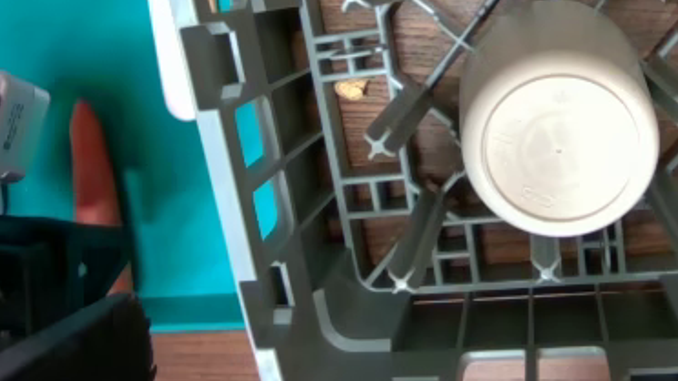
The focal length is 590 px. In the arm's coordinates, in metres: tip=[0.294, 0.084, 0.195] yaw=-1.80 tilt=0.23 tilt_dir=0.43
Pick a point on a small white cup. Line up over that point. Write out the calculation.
Small white cup: at (558, 144)
Where the gripper would land: (469, 158)
Offset right in the picture ≈ 0.025 m
Offset up in the picture ≈ 0.006 m
Picture right, in the arm's axes = (cos(yaw), sin(yaw)) = (cos(-1.80), sin(-1.80)) = (-0.227, -0.974)
Picture up, in the arm's axes = (-sin(yaw), cos(yaw)) = (0.974, -0.227)
Move = offset right × picture right + offset up × picture up = 0.025 × (-0.227, -0.974) + 0.006 × (0.974, -0.227) = (0.000, -0.026) m
Target = tip + move = (0.294, 0.084) + (0.000, -0.026) = (0.294, 0.058) m
Distance to move = √(0.000² + (-0.026)²) = 0.026 m
Already lined up (within 0.02 m)? 0.026 ≥ 0.02, so no
